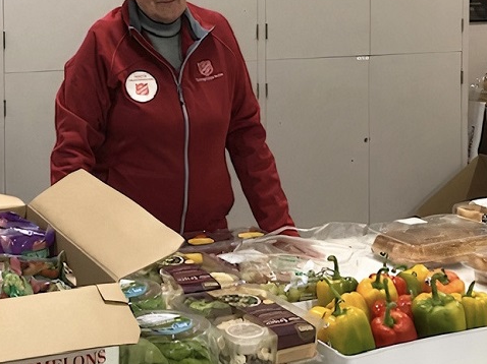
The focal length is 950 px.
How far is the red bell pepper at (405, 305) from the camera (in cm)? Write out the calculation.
Edge pixels: (408, 294), (408, 317)
Physical size ≈ 4.4 cm
Size in pixels = 317 − 294 = 23 px
Distance from the camera = focal length × physical size / size in pixels = 950 × 4.4 / 23 = 181.7 cm
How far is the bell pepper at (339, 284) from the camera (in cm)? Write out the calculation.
Edge pixels: (319, 305), (352, 277)
Physical size ≈ 9.0 cm
Size in pixels = √((352 − 319)² + (305 − 277)²) = 43 px
Distance from the camera = focal length × physical size / size in pixels = 950 × 9.0 / 43 = 198.8 cm
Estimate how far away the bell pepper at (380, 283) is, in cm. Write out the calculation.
Edge pixels: (382, 267), (382, 300)
Physical size ≈ 6.6 cm
Size in pixels = 300 − 267 = 33 px
Distance from the camera = focal length × physical size / size in pixels = 950 × 6.6 / 33 = 190.0 cm
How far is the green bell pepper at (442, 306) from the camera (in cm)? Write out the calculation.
Edge pixels: (437, 273), (437, 335)
Physical size ≈ 11.6 cm
Size in pixels = 335 − 273 = 62 px
Distance from the camera = focal length × physical size / size in pixels = 950 × 11.6 / 62 = 177.7 cm
